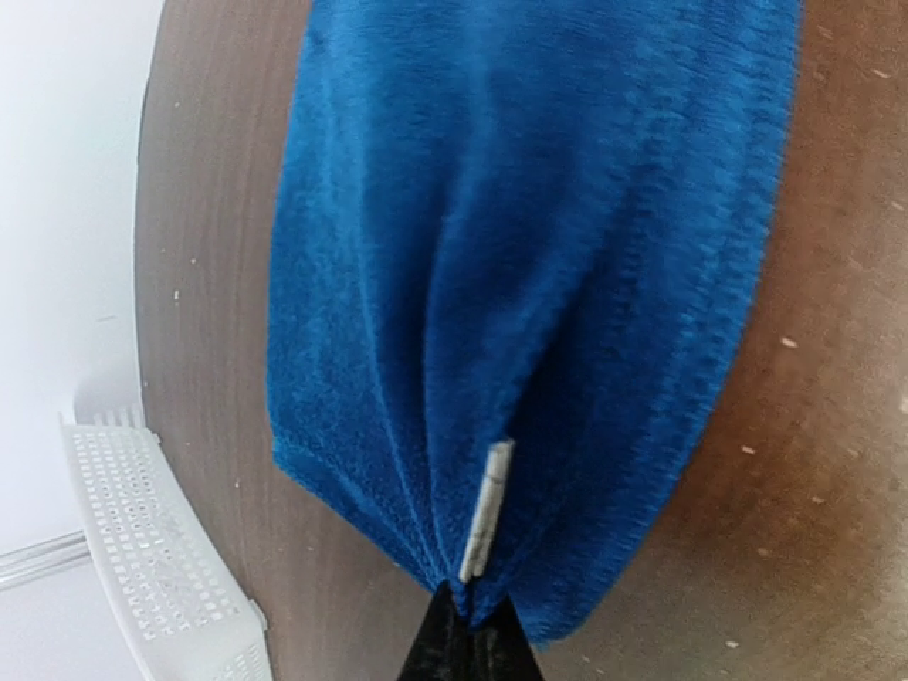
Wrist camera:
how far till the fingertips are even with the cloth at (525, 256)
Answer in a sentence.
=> The fingertips would draw level with the cloth at (525, 256) after a forward move of 3.9 centimetres.
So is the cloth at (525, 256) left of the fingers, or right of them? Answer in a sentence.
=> To reach the cloth at (525, 256), the hand has to go right.
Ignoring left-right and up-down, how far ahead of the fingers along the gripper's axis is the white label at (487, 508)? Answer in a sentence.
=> Only counting the approach direction, the white label at (487, 508) is forward of the fingertip plane by 1.5 centimetres.
